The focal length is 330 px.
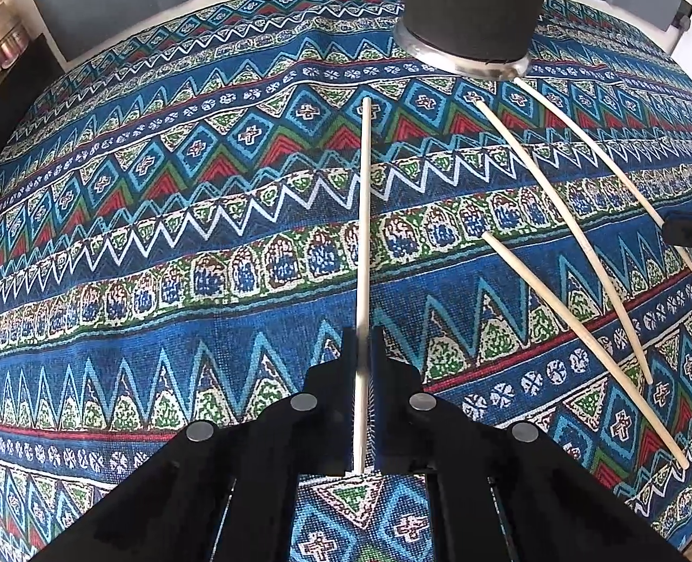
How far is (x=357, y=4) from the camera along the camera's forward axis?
9.57 inches

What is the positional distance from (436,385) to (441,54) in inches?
8.54

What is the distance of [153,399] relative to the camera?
125 mm

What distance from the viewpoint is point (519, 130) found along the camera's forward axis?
17.3 cm

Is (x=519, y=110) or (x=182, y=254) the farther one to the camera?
(x=519, y=110)

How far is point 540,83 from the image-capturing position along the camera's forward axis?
193 millimetres

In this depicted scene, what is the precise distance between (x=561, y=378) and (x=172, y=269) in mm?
188

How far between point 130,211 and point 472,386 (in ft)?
0.65

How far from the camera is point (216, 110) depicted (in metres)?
0.19

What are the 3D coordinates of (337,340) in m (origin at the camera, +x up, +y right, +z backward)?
(-0.024, -0.003, -0.134)

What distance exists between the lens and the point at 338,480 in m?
0.11

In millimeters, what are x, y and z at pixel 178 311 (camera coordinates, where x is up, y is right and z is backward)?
(-15, -77, -139)

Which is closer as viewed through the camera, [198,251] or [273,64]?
[198,251]

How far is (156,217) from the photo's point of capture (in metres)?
0.16

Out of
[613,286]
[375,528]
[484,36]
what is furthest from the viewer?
[484,36]

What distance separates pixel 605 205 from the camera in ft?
0.50

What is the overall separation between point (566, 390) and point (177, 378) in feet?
0.56

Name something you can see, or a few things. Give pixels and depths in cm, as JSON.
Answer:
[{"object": "cloth", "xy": [143, 238], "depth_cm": 15.5}]
